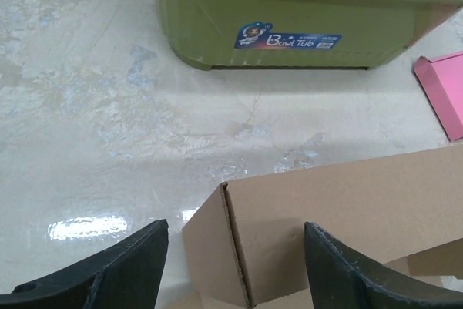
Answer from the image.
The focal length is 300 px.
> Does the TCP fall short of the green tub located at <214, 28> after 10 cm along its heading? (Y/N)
Y.
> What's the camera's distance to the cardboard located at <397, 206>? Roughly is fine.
19 cm.
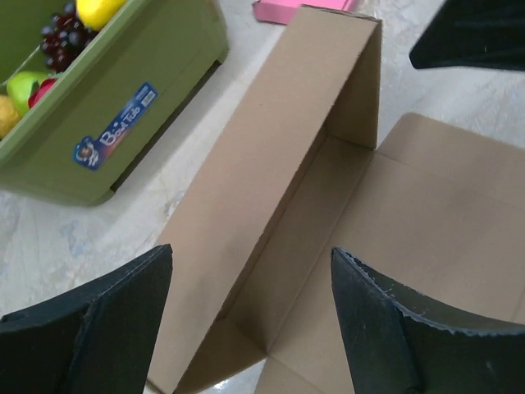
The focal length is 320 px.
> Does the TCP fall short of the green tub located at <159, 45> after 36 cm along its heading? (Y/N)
N.
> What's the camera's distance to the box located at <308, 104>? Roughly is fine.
20 cm.
